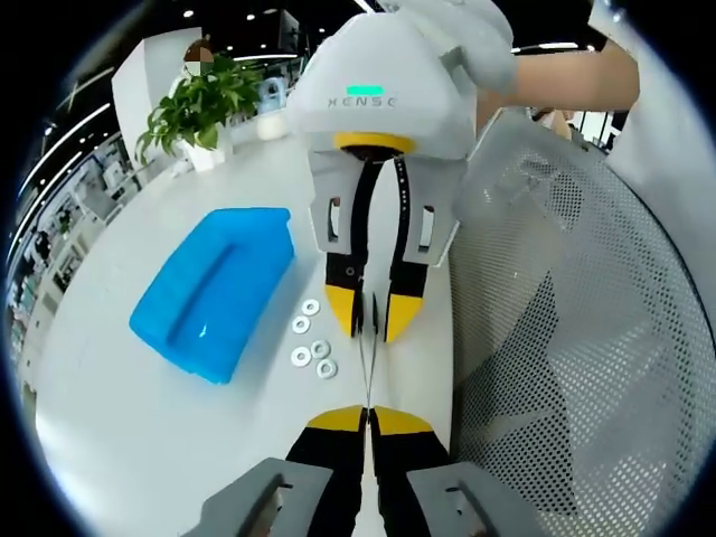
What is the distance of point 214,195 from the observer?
0.37 meters

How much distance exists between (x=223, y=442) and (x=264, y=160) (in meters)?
0.56

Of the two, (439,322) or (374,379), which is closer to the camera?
(374,379)

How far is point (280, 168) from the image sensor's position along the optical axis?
16.19 inches

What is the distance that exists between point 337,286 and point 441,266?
0.402 ft

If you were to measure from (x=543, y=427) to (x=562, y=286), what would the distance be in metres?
0.10

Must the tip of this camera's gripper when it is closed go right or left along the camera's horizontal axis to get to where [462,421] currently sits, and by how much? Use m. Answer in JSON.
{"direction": "right", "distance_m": 0.070}

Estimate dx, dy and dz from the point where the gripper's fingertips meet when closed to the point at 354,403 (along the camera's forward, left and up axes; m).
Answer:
(0.041, 0.016, -0.022)

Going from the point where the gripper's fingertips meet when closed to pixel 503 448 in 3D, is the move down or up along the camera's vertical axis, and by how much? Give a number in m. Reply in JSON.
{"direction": "down", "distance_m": 0.054}

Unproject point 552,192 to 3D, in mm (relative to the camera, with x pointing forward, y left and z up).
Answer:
(154, -164, 90)

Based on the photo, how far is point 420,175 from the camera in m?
0.11

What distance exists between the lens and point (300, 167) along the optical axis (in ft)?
1.32

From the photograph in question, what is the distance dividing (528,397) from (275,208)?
0.902 feet

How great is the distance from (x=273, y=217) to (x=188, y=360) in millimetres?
158

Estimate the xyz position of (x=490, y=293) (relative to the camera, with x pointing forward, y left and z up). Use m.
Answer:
(0.202, -0.112, -0.002)

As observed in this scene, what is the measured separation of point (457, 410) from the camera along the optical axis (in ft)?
0.56

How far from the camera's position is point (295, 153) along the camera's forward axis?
461mm

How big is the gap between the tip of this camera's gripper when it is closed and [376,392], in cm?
4.9

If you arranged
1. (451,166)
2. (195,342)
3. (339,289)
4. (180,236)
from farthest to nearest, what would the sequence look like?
(180,236)
(195,342)
(339,289)
(451,166)

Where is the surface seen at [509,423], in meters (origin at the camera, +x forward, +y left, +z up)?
(0.131, -0.101, -0.096)

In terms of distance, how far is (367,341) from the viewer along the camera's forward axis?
187 mm

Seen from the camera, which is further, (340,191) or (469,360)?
(469,360)

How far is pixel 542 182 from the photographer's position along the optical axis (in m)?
0.17

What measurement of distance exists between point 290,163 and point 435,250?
1.416ft

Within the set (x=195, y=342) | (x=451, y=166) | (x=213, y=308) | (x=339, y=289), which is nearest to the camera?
(x=451, y=166)

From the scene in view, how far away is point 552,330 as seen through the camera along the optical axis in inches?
5.22
